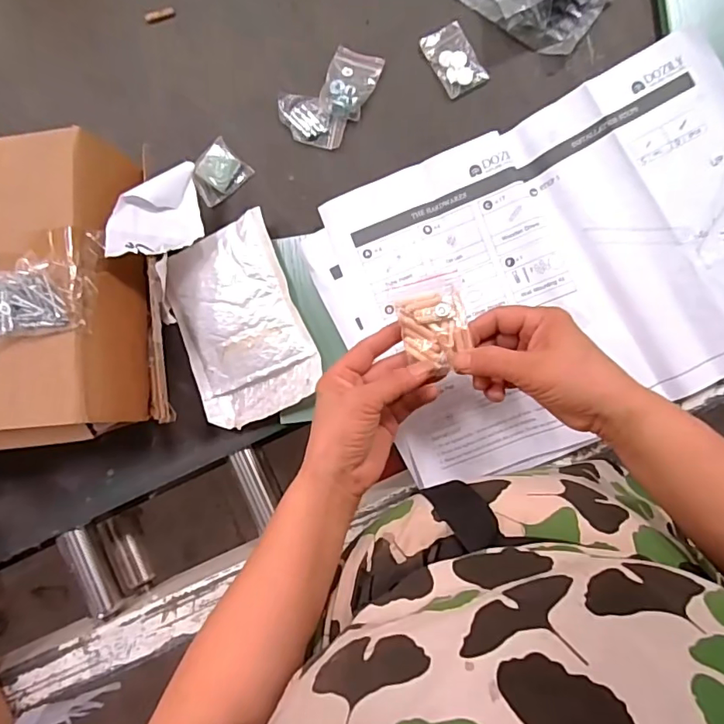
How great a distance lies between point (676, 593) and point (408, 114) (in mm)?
436

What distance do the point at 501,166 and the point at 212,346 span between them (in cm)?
31.1

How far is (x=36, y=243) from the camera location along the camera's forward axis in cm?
40.7

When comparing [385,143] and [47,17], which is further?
[47,17]

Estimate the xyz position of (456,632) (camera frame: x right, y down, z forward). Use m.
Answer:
(0.039, 0.112, 0.212)

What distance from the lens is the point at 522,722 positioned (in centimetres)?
17.8

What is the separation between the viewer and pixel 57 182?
16.25 inches

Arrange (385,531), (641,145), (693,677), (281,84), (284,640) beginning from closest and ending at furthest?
(693,677), (284,640), (385,531), (641,145), (281,84)

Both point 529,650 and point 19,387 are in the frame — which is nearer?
point 529,650

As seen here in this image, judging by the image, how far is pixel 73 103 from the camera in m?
0.528

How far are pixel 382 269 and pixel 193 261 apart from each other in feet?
0.587

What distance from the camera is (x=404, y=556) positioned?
342 millimetres

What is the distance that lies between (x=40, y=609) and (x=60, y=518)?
1.310 m

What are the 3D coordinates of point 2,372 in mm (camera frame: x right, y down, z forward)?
(-285, 8, 407)

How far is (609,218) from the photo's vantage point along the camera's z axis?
456 millimetres

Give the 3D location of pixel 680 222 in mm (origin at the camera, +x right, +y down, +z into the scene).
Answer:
(276, -121, 444)

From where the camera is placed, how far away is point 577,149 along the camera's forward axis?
0.458 metres

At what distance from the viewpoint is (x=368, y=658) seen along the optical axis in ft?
0.701

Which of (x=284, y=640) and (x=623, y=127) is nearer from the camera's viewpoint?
(x=284, y=640)

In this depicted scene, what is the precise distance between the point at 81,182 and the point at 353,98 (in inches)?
9.96

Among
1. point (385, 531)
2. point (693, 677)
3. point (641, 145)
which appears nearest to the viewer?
point (693, 677)

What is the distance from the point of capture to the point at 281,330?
46.7 cm

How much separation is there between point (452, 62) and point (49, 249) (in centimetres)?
39.2
